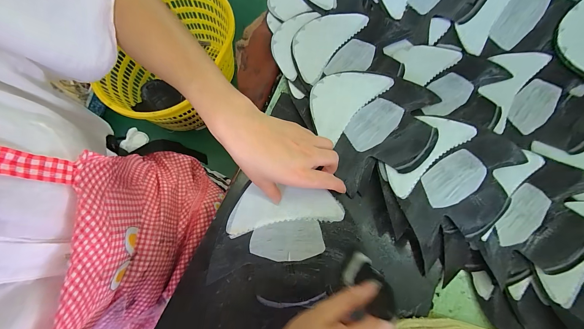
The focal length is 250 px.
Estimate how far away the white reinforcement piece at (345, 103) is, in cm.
36.1
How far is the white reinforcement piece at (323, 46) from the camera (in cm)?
39.2
